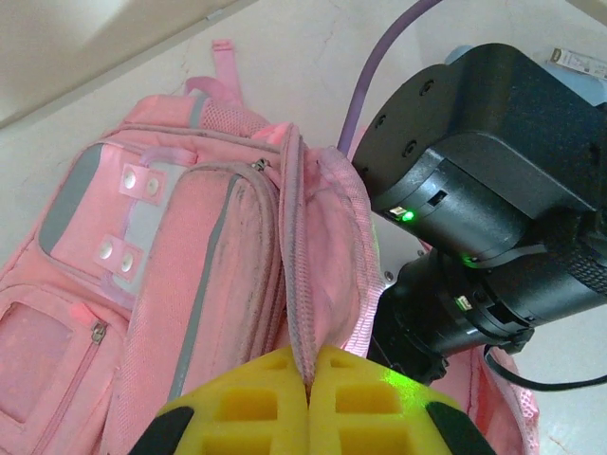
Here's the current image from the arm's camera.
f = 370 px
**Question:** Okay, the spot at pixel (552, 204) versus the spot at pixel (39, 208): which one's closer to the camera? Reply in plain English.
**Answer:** the spot at pixel (552, 204)

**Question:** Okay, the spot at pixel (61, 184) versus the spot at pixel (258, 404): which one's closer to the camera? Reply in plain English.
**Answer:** the spot at pixel (258, 404)

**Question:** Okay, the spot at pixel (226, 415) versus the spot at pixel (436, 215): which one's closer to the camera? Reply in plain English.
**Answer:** the spot at pixel (226, 415)

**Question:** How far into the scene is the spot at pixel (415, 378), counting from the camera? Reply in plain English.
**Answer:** The camera is 199 mm from the spot at pixel (415, 378).

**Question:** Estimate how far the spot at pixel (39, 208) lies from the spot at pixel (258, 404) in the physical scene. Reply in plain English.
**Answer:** Best guess: 432 mm.

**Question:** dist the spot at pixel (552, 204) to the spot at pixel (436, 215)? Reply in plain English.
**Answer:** approx 35 mm

